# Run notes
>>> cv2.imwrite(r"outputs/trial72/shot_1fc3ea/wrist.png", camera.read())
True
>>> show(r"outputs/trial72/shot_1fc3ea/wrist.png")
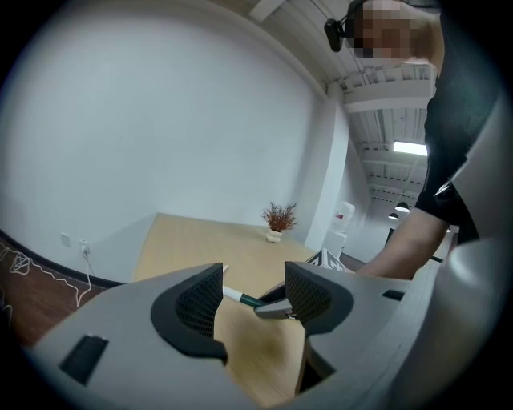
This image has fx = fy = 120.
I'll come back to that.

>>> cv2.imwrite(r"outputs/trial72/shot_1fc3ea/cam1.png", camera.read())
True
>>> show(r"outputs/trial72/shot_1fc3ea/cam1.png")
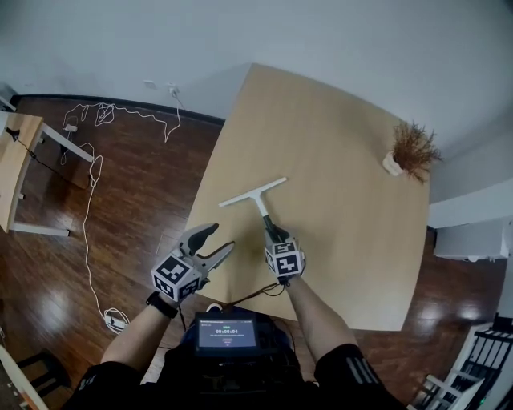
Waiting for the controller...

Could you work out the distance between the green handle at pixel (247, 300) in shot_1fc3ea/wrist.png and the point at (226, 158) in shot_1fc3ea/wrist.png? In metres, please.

Around 0.806 m.

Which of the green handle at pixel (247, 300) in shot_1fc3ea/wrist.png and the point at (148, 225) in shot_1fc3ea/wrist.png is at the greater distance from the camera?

The point at (148, 225) in shot_1fc3ea/wrist.png.

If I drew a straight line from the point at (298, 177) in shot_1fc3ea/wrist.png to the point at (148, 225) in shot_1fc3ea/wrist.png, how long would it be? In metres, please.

Around 1.330 m.

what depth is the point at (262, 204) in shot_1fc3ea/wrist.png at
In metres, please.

Around 1.049 m.

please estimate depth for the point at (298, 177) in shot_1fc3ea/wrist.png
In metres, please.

Around 1.222 m.

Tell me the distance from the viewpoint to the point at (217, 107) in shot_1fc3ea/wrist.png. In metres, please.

Around 0.664 m.

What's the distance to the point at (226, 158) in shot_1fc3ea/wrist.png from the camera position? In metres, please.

Around 0.797 m.

